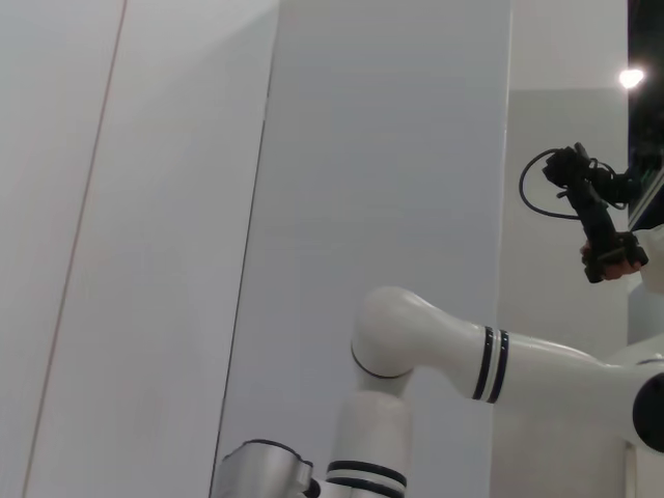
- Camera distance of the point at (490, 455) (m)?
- The point at (490, 455) sits about 0.856 meters away.
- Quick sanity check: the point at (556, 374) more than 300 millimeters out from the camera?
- yes
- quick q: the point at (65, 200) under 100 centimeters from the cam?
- yes
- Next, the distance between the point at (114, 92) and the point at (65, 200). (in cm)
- Best guess: 13.7 centimeters.
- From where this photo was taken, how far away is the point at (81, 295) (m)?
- Close to 0.622 meters.
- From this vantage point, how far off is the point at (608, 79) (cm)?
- It's roughly 200.8 centimeters from the lens.
